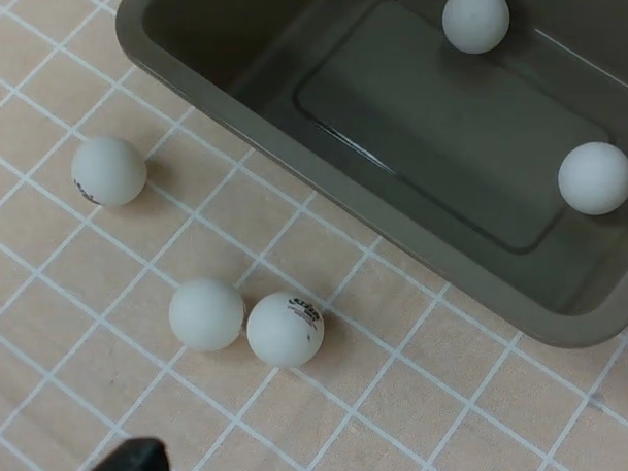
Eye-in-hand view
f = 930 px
1. Depth reading at the white table tennis ball at (595, 176)? Answer in cm. Format: JSON
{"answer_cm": 51.1}
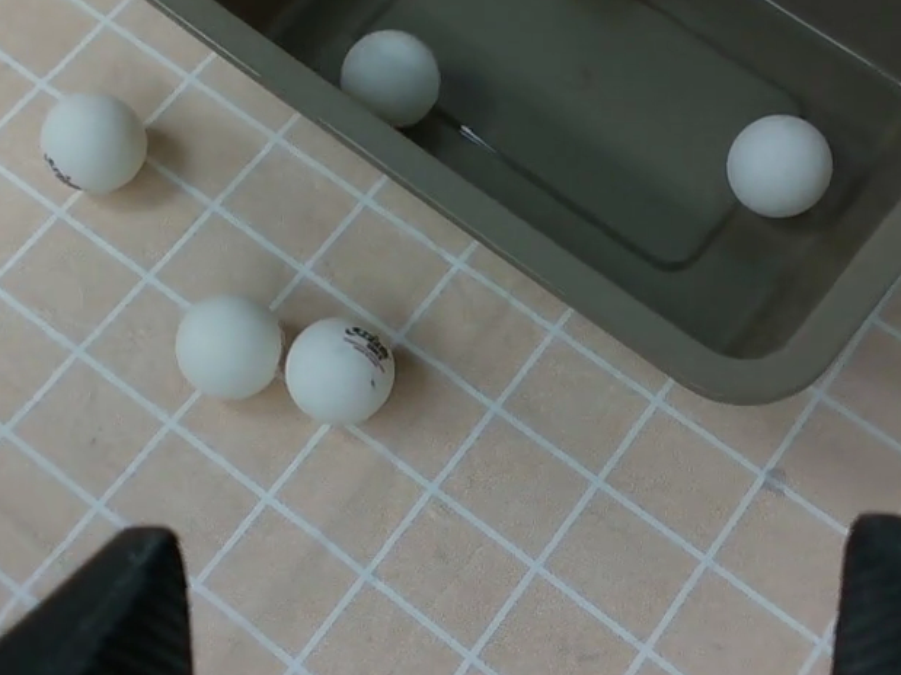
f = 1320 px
2. Depth reading at the white table tennis ball at (778, 153)? Answer in cm. Format: JSON
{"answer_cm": 51.3}
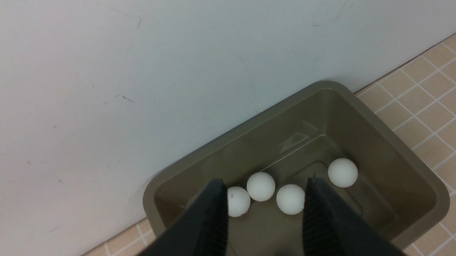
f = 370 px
3. Depth reading at the plain ball at (260, 183)? Answer in cm. Format: JSON
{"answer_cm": 50.4}
